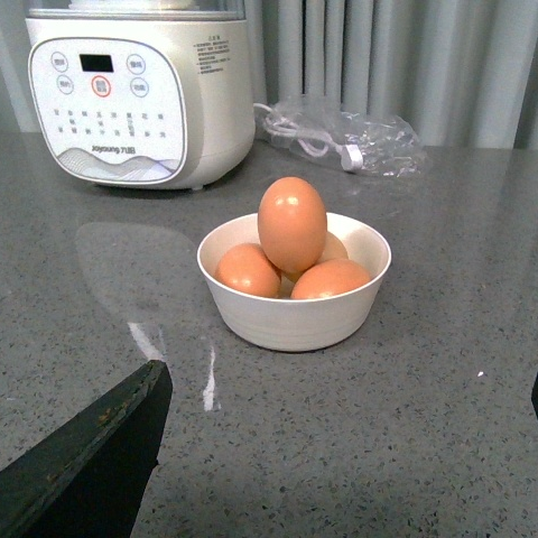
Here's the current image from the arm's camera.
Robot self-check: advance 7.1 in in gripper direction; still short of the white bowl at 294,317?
no
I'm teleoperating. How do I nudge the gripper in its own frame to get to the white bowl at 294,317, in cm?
left 1.6 cm; down 7.0 cm; forward 12.0 cm
